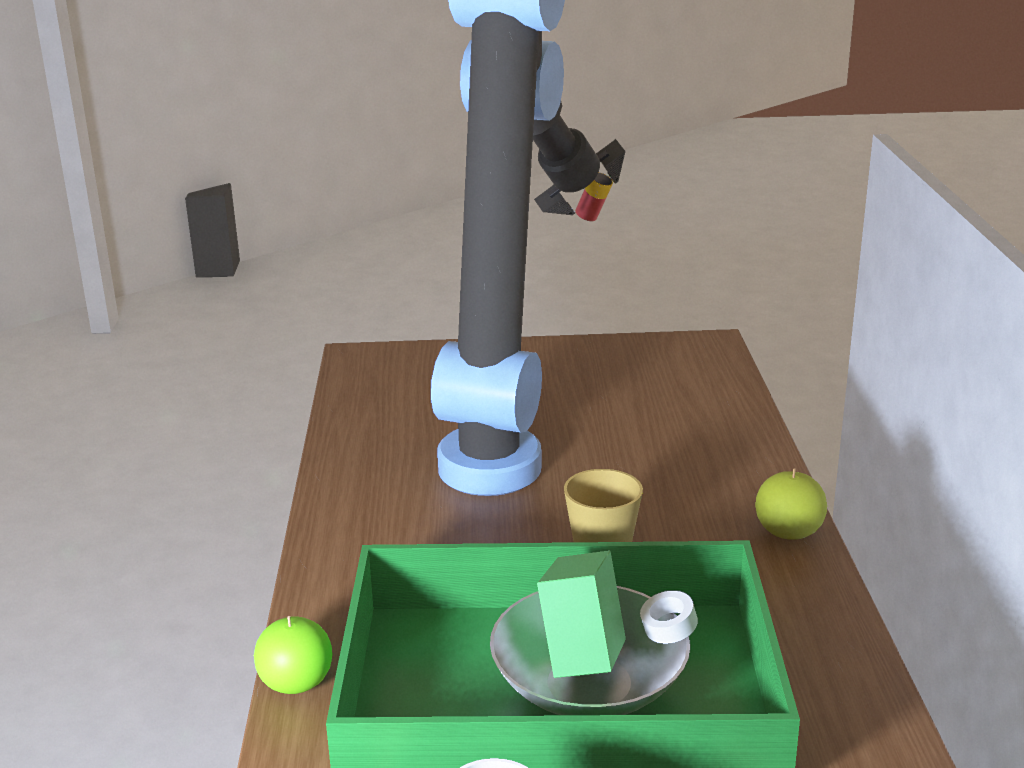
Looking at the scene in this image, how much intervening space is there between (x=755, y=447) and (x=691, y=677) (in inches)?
18.03

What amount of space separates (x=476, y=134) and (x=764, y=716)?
0.69 metres

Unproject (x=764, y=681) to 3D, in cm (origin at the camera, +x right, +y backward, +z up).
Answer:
(22.5, -115.8, -26.5)

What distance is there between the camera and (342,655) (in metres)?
1.12

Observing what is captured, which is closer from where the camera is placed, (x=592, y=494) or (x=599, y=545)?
(x=599, y=545)

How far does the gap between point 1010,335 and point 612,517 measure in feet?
1.53

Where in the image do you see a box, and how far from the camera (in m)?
(582, 614), 1.129 m

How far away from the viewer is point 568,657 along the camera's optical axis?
3.726ft

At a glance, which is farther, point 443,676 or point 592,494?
point 592,494

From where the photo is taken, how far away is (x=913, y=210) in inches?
65.09

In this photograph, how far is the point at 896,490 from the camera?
69.29 inches

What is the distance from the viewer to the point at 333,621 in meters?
1.29

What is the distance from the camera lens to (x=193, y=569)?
2509 millimetres

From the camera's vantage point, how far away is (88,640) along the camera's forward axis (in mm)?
2315

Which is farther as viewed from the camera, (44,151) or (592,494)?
(44,151)

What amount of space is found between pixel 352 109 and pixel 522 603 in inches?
123.12

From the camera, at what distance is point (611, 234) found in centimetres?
417.4

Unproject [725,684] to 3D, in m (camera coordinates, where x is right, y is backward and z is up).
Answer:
(0.195, -1.189, -0.275)
